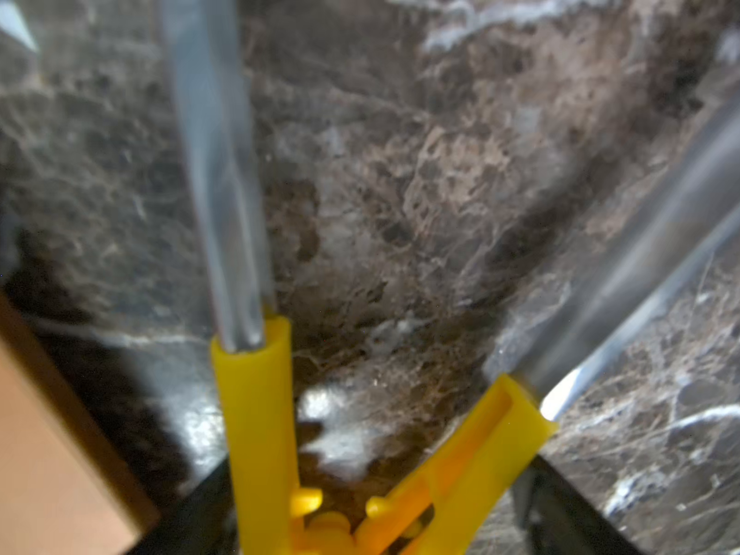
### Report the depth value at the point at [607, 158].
It's 86 mm away.

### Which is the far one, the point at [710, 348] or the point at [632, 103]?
The point at [710, 348] is deeper.

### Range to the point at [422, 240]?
Its depth is about 85 mm.

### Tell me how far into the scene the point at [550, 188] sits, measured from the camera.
86 mm, roughly.

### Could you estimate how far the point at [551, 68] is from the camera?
About 78 mm from the camera.

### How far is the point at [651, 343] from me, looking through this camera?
Around 106 mm.

